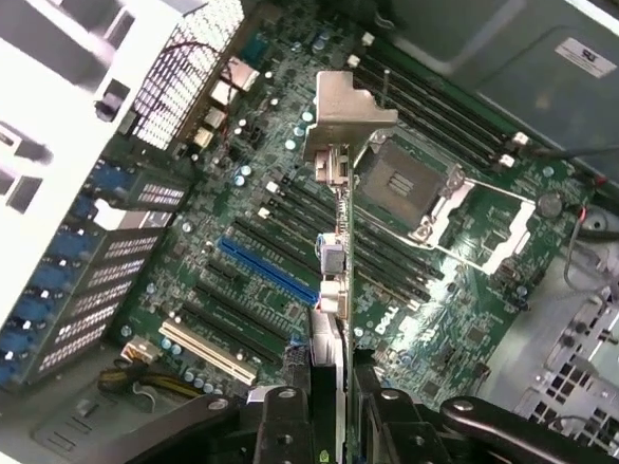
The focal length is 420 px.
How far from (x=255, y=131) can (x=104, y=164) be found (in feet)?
0.444

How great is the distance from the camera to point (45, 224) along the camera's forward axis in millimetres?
189

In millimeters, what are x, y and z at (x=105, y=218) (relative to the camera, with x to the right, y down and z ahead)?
(-114, -8, 231)

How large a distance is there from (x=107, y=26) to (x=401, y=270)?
1.048 ft

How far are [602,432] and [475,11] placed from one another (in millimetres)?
298

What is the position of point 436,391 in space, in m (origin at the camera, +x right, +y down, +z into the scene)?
(0.107, 0.134, 0.346)

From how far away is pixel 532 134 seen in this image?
0.337 m

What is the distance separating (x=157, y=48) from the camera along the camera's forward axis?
0.617 ft

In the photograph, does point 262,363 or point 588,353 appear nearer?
point 588,353

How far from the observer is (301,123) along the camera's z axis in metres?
0.338

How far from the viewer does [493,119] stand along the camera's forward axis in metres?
0.340

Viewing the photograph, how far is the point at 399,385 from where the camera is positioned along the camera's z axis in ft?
1.131

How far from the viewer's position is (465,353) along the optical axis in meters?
0.346

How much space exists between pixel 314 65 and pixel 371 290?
0.620 ft

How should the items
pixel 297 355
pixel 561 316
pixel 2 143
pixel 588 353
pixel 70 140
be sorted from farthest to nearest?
pixel 561 316 → pixel 2 143 → pixel 588 353 → pixel 70 140 → pixel 297 355

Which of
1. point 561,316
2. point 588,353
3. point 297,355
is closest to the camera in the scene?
point 297,355

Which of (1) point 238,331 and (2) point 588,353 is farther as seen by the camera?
(1) point 238,331

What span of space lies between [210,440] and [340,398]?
0.052 m

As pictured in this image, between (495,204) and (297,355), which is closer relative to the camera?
(297,355)

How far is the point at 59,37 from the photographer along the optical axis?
0.998 feet

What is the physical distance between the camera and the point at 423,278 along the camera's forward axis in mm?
342

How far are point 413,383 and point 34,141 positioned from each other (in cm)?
37.9

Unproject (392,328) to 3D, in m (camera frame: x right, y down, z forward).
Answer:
(0.069, 0.080, 0.345)
